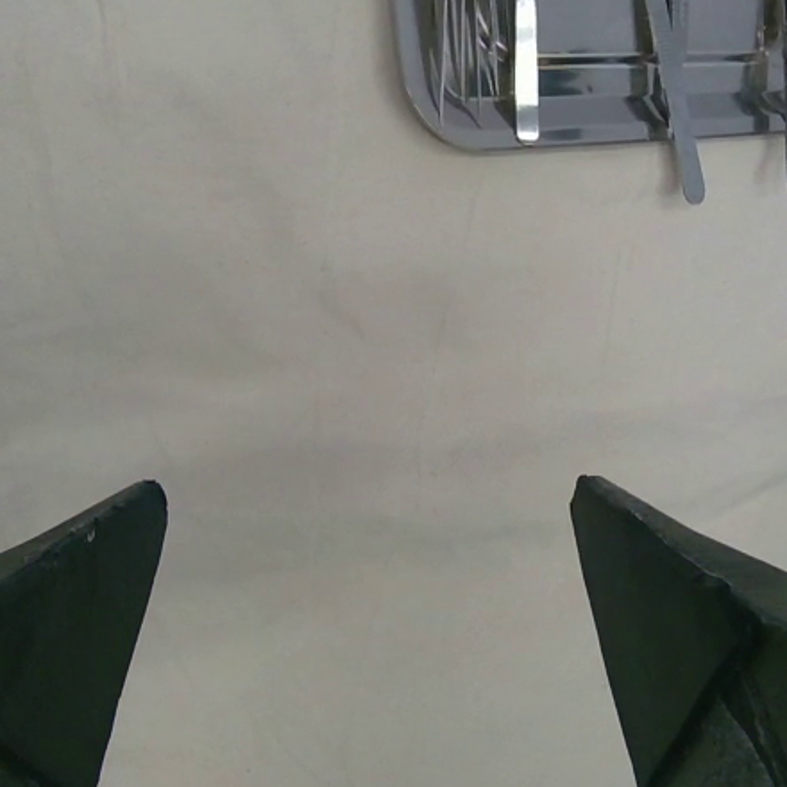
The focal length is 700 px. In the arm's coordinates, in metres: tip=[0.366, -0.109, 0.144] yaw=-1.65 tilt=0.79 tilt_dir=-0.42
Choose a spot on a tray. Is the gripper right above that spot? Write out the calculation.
Tray: at (594, 40)
Where the gripper would land: (274, 401)
Offset right in the image ≈ 0.137 m
Offset up in the image ≈ 0.150 m
Image right, in the arm's axes = (cos(yaw), sin(yaw)) = (cos(-1.65), sin(-1.65)) = (-0.079, -0.997)
Image up, in the arm's axes = (-sin(yaw), cos(yaw)) = (0.997, -0.079)
Move = offset right × image right + offset up × image up = 0.137 × (-0.079, -0.997) + 0.150 × (0.997, -0.079) = (0.139, -0.148) m
Goal = tip + move = (0.366, -0.109) + (0.139, -0.148) = (0.505, -0.257) m
Distance to move = √(0.139² + (-0.148)²) = 0.203 m
Lined up (within 0.02 m)? 0.203 ≥ 0.02, so no
